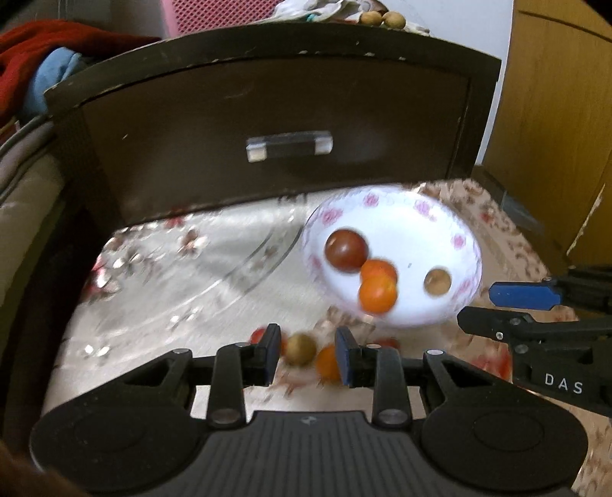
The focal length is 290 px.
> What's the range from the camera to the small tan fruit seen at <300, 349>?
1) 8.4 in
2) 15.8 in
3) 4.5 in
1
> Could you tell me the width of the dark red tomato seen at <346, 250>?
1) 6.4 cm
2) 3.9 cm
2
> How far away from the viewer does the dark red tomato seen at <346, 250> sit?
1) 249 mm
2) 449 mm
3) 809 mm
1
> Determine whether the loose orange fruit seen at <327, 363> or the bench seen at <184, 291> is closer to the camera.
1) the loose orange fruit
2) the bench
1
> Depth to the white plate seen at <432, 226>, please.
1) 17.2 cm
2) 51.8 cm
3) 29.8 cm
3
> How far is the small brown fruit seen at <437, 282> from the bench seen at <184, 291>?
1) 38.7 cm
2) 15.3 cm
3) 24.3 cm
3
